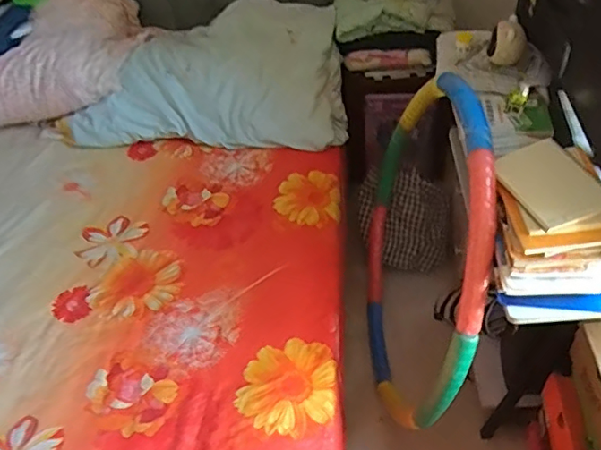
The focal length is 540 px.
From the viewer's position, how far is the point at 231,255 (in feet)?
4.751

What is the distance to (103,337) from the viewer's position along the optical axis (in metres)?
1.312

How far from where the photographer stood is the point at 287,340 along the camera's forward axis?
1.215 m

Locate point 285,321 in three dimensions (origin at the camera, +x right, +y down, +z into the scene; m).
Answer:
(-0.032, 0.227, 1.245)

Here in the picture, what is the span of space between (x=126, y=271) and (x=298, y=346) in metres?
0.547

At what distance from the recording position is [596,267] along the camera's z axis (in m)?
0.874

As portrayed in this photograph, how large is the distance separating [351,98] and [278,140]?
1.370 feet

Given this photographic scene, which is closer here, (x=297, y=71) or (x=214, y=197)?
(x=214, y=197)

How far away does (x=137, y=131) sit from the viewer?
1.848 m

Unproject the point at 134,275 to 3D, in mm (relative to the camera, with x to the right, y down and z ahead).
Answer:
(-423, 136, 1460)

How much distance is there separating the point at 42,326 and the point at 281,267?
58.3cm

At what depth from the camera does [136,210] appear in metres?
1.620

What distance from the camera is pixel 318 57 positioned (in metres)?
1.842

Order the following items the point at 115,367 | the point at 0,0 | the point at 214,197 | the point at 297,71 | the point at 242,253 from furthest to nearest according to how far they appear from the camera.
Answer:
the point at 0,0 → the point at 297,71 → the point at 214,197 → the point at 242,253 → the point at 115,367

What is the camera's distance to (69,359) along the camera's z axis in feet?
4.136

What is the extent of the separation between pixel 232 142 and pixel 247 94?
16.4 centimetres

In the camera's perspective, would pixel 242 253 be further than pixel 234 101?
No

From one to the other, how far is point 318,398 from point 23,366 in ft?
2.207

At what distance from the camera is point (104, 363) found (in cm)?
123.8

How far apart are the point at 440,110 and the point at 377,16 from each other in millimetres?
431

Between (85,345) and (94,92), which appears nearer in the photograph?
(85,345)

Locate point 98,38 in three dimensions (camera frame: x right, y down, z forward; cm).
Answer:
(-63.2, -58.6, 189.9)

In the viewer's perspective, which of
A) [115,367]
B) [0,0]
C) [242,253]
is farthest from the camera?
[0,0]
